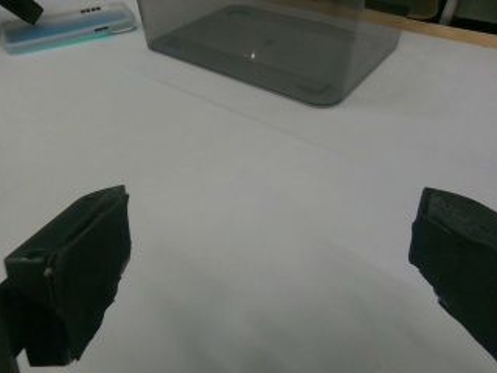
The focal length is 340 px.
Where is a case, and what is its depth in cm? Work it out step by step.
Position in the image: (66, 27)
Edge pixels: (4, 39), (132, 16)
Span in the image = √((132 - 4)² + (39 - 16)²) = 130 px
True span ≈ 14.5 cm
Depth = focal length × true span / span in the image = 340 × 14.5 / 130 = 37.9 cm
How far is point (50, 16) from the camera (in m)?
0.43
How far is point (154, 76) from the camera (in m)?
0.32
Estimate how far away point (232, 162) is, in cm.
22.8
